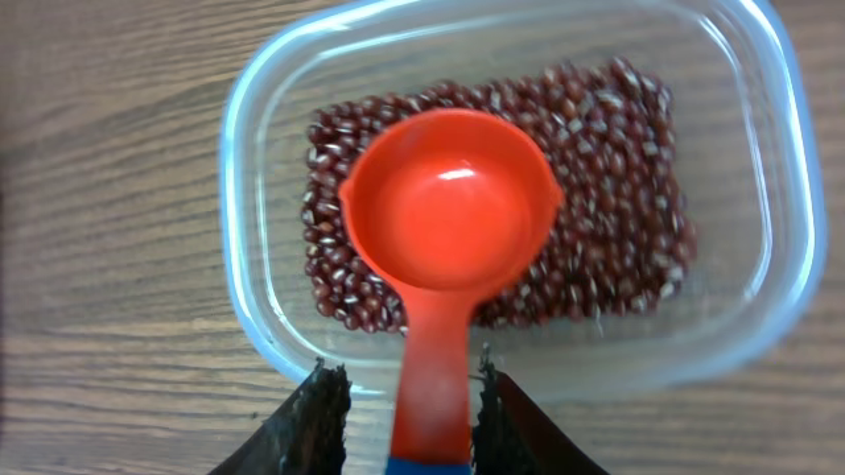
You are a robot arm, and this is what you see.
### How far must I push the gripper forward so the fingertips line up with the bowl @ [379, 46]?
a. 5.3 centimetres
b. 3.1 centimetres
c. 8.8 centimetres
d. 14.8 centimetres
d.

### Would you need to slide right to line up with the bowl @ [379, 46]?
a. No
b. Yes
a.

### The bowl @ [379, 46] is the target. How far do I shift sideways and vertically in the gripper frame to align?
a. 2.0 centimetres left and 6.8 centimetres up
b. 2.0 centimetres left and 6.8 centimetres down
a.

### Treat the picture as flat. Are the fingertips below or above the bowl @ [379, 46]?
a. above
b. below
b.

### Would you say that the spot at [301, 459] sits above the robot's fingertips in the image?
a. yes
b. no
b.

